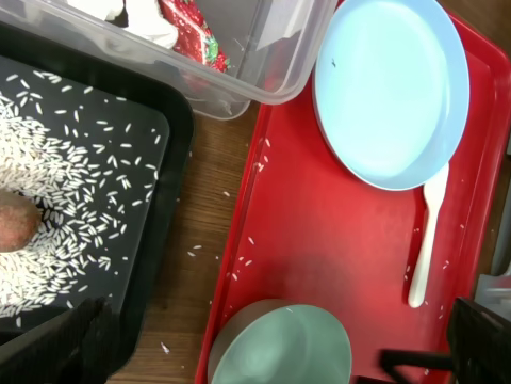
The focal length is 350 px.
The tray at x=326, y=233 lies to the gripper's right.
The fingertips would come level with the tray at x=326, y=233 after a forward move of 19.6 cm.
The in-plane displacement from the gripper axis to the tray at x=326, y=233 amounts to 4.0 cm to the right and 9.9 cm down.
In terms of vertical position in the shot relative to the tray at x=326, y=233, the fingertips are further down.
